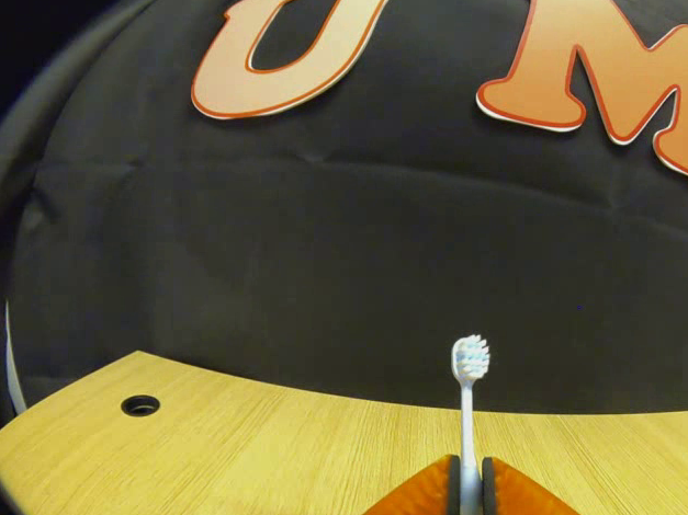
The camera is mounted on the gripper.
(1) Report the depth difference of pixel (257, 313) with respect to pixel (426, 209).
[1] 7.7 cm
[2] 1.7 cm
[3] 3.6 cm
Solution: [1] 7.7 cm
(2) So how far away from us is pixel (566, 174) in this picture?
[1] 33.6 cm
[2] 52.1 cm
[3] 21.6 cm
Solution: [1] 33.6 cm
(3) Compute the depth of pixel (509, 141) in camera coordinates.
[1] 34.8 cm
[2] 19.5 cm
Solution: [1] 34.8 cm
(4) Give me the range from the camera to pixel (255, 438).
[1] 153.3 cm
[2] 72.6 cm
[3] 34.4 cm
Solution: [3] 34.4 cm
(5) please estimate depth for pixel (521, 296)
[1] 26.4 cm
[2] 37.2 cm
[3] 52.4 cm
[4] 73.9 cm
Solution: [2] 37.2 cm
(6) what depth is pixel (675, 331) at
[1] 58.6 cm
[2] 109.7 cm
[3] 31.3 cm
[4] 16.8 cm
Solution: [3] 31.3 cm
